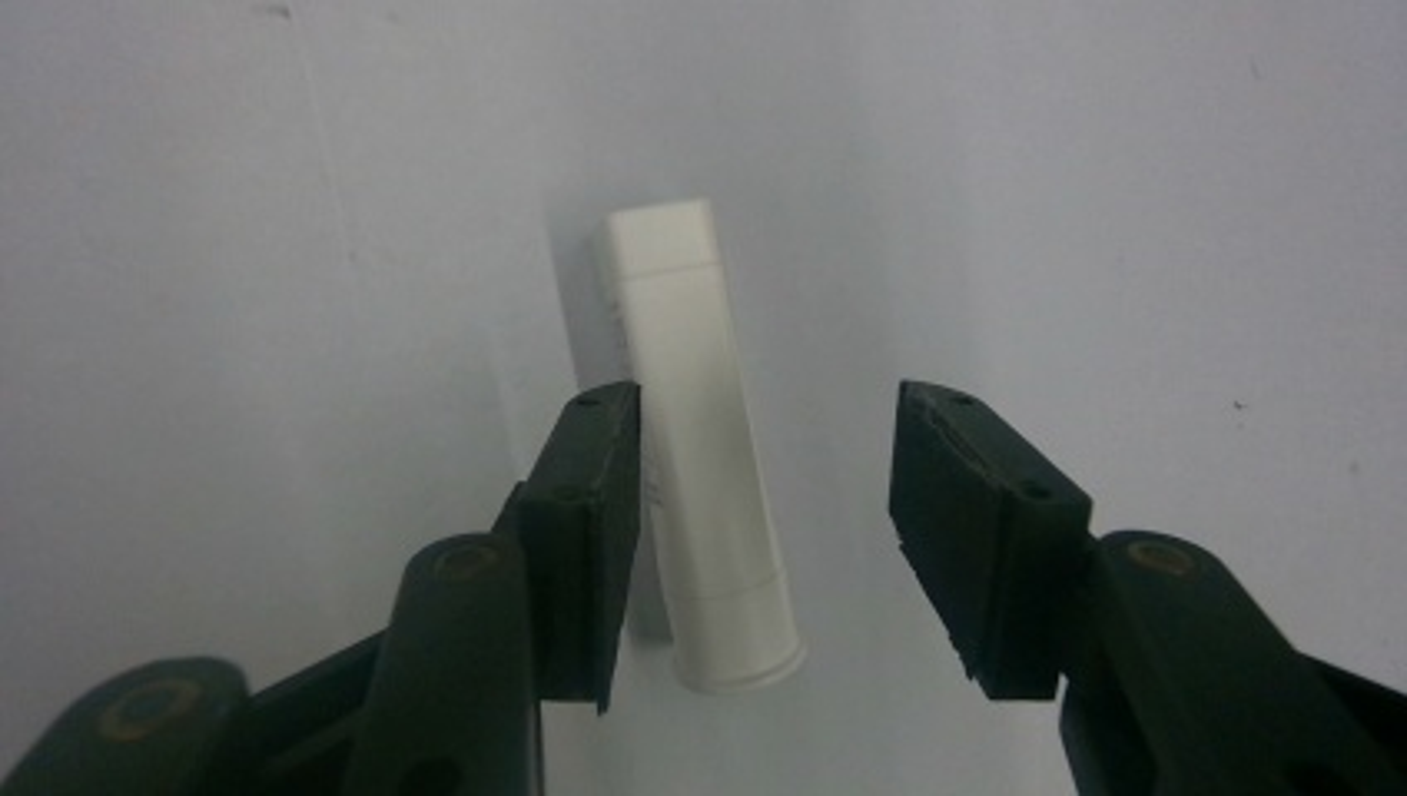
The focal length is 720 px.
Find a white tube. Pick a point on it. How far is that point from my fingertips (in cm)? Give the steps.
Where the fingertips would meet: pixel (759, 439), depth: about 11.2 cm
White tube: pixel (698, 449), depth: about 13.0 cm
Forward = object depth - fingertip depth = 13.0 - 11.2 = 1.8 cm
Right of the fingertips: about -0.9 cm
Down from the fingertips: about 0.3 cm
Distance = sqrt(forward^2 + right^2 + down^2) = sqrt(1.8^2 + (-0.9)^2 + 0.3^2) = 2.0 cm
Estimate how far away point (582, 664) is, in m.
0.074
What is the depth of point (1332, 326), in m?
0.202
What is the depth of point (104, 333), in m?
0.120
